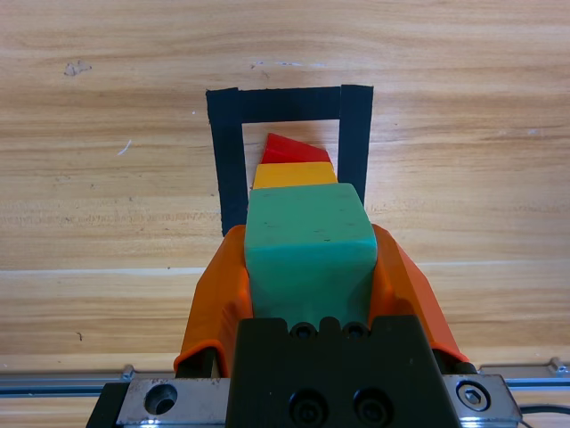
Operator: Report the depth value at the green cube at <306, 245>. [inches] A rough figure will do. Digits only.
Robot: 4
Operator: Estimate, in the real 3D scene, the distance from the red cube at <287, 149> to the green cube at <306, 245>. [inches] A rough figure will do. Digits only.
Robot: 5
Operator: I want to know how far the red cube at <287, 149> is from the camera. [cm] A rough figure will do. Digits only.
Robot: 22
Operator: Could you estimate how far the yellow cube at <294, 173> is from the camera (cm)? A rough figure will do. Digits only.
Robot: 16
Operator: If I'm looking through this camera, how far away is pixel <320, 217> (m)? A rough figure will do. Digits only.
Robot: 0.11
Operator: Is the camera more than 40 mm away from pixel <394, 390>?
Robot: Yes
